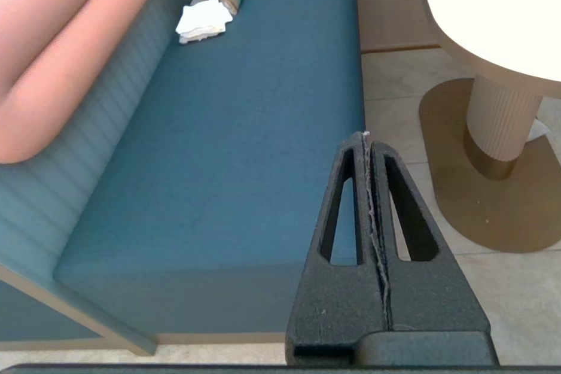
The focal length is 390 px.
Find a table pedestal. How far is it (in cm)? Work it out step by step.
Location: (504, 193)
Edges: (432, 178), (553, 153)
Size in pixels = √((553 − 432)² + (178 − 153)²) = 124 px
True size ≈ 39.5 cm
Distance from the camera = focal length × true size / size in pixels = 390 × 39.5 / 124 = 124.2 cm
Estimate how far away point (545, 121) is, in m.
1.317
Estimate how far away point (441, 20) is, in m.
0.430
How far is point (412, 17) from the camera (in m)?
1.541
